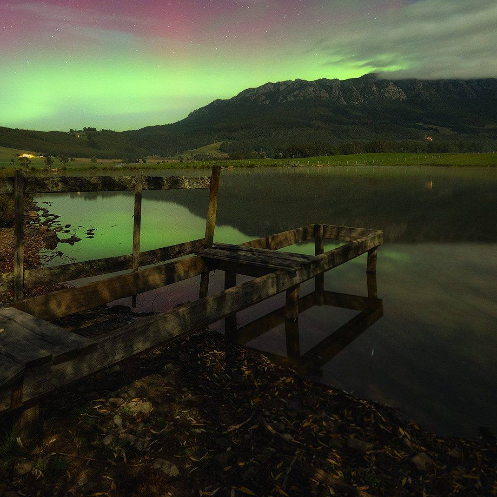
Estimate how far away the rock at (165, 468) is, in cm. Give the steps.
Opposite edges: (154, 461), (179, 474)
True size ≈ 30.9 cm
Size in pixels = √((179 − 154)² + (474 − 461)²) = 28 px
Focal length ≈ 410 px
Distance = focal length × true size / size in pixels = 410 × 30.9 / 28 = 452.5 cm
